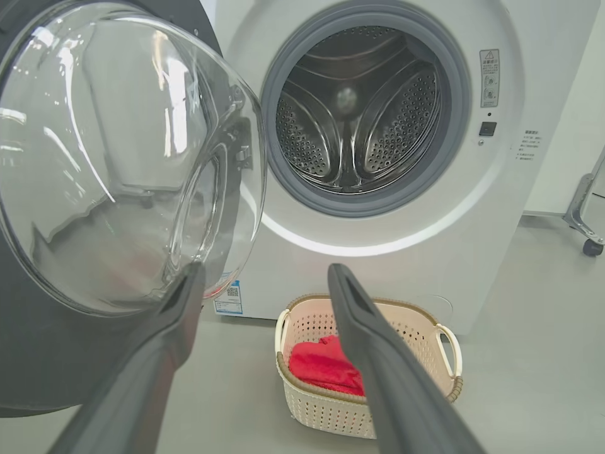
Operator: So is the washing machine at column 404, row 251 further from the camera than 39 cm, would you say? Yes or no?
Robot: yes
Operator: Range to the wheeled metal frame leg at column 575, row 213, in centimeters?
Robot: About 115.4 cm.
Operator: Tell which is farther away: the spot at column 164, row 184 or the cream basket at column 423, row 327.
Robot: That's the cream basket at column 423, row 327.
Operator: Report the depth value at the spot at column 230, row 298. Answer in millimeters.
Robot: Estimated at 686 mm.
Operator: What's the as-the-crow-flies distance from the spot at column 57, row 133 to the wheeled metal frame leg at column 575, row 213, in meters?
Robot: roughly 1.475 m
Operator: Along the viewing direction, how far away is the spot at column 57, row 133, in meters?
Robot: It's about 0.180 m away.
